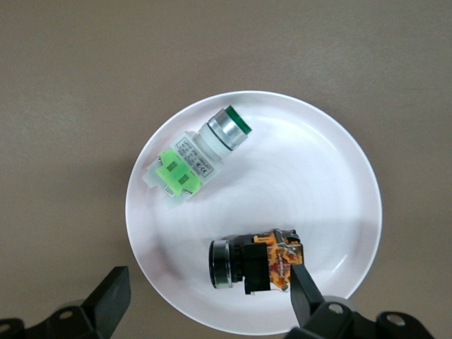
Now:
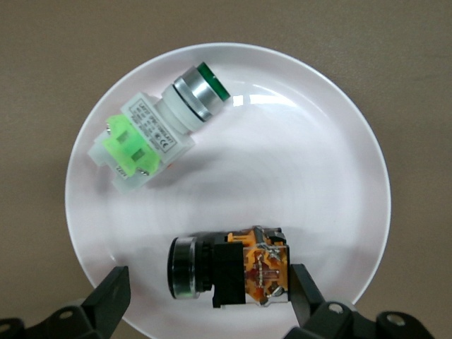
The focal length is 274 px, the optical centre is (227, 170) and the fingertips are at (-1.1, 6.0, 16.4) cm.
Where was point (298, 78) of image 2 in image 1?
[304, 113]
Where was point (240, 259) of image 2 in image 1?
[264, 256]
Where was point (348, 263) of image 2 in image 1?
[351, 253]
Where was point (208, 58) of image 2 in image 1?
[233, 101]
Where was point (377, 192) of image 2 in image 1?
[370, 199]
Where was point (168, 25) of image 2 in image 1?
[199, 73]
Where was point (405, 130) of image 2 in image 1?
[392, 147]
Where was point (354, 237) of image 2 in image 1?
[355, 233]
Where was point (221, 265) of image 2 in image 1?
[250, 261]
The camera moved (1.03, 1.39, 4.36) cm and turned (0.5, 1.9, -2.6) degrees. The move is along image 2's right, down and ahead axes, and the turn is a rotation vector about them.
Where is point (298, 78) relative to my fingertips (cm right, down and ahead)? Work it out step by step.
Same point in image 1: (304, 113)
Lens distortion: small
With the camera's turn undone = (304, 113) rotated by (-0.5, -1.9, 2.6) degrees = (297, 119)
Shift in y = 119 - 78 = 41 px
Pixels from centre = 119 - 170 = -51 px
Depth = (focal length * move down - pixels from centre * move ahead) / shift = (274 * 1.39 - (-51) * 4.36) / 41 = (380.86 - (-222.36)) / 41 = 603.22 / 41 = 14.7 cm
Right of the camera = (x - centre x) * depth / focal length = (298 - 227) * 14.7 / 274 = 3.8 cm
Down from the camera = (y - centre y) * depth / focal length = (78 - 170) * 14.7 / 274 = -4.9 cm
From the fingertips = (right, down, depth) - fingertips = (3.8, -4.9, 14.7) - (-1.1, 6.0, 16.4) = (4.9, -10.9, -1.7) cm
Is that point where the fingertips would close? no
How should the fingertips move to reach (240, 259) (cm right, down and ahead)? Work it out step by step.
Same point in image 1: (264, 256)
Lens distortion: small, but the parallax is too slight for a reliable depth
Depth by eye ≈ 14.7 cm
Right of the camera = (x - centre x) * depth / focal length = (240 - 227) * 14.7 / 274 = 0.7 cm
Down from the camera = (y - centre y) * depth / focal length = (259 - 170) * 14.7 / 274 = 4.8 cm
From the fingertips = (right, down, depth) - fingertips = (0.7, 4.8, 14.7) - (-1.1, 6.0, 16.4) = (1.8, -1.2, -1.7) cm
Is that point where the fingertips would close? maybe
